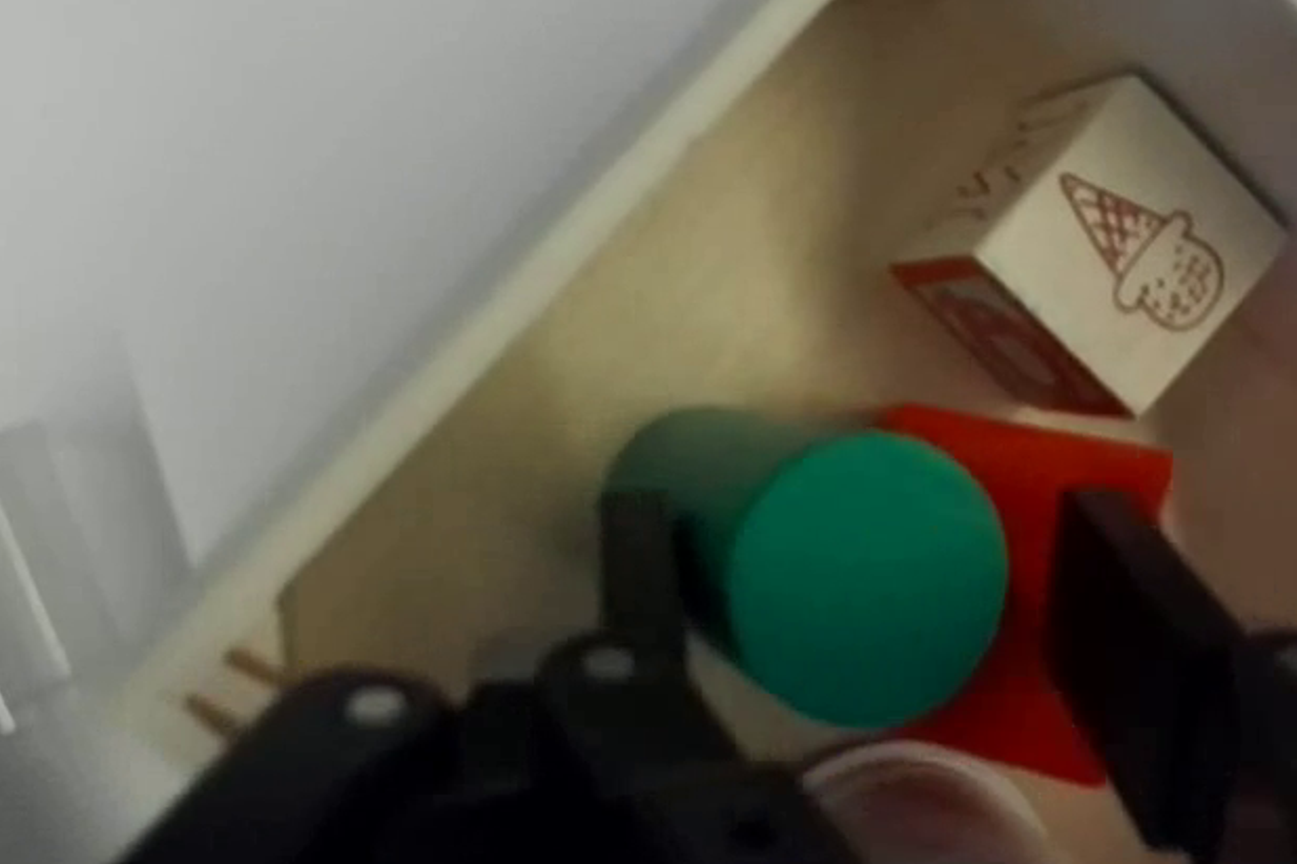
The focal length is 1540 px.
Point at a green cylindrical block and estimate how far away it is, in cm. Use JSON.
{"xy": [843, 541], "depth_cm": 15.9}
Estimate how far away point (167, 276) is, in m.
0.199
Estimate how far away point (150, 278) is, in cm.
19.9
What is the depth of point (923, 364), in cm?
21.5
